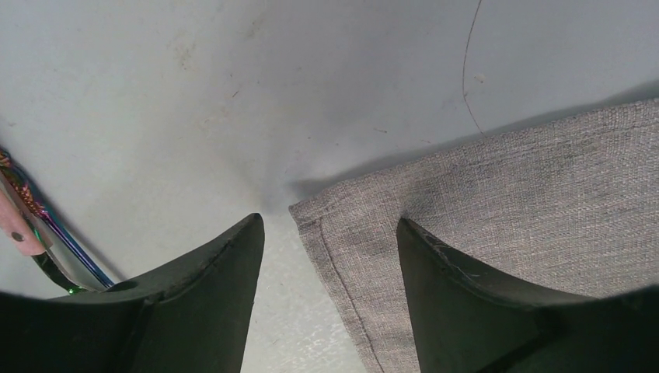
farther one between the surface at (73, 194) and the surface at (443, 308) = The surface at (73, 194)
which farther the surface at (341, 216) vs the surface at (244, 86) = The surface at (341, 216)
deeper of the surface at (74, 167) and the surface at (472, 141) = The surface at (74, 167)
